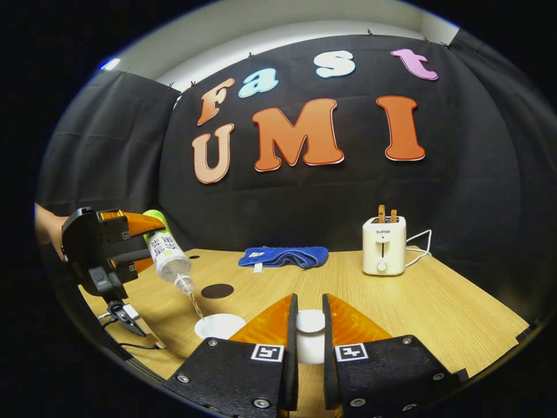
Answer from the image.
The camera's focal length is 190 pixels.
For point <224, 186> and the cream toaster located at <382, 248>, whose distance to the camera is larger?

point <224, 186>

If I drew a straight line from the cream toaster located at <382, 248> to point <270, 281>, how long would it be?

0.333 m

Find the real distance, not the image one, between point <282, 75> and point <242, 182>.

0.629 m

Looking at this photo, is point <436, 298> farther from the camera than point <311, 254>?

nope

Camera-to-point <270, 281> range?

0.504 m

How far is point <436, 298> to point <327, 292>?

0.257 m

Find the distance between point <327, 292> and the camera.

0.390 m

